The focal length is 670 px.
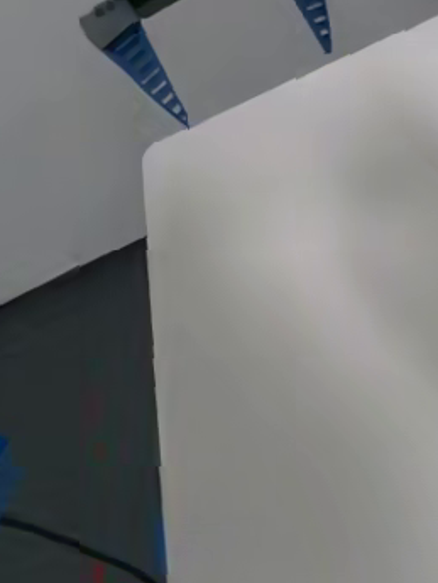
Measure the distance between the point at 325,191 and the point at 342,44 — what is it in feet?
3.910

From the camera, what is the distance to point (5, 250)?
2.058 metres

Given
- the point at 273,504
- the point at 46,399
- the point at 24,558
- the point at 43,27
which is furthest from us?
the point at 46,399

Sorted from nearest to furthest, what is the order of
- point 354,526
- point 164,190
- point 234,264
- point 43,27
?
1. point 354,526
2. point 234,264
3. point 164,190
4. point 43,27

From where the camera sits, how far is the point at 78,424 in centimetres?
174.6

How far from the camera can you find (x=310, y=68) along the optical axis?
1.830 meters

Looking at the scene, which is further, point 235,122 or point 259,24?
point 259,24

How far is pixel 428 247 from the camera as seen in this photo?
65.2 centimetres

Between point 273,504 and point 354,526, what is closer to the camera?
point 354,526

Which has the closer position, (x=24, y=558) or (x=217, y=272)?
(x=217, y=272)

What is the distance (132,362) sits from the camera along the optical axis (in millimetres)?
1806

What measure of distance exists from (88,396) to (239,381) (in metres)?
1.233

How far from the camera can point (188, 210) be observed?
0.859 meters

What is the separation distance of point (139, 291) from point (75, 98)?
1.886ft

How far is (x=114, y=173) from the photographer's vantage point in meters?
1.945

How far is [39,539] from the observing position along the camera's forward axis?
61.26 inches

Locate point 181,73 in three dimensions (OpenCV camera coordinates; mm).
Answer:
(-101, -592, 1785)

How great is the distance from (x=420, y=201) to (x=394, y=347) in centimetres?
19.3

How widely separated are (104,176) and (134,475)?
2.823 ft

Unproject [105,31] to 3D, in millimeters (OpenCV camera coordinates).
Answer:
(-76, -174, 440)

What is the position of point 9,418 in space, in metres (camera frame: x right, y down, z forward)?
(-0.568, 0.343, 1.867)

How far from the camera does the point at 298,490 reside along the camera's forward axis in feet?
1.744

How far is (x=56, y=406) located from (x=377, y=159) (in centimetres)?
129.9
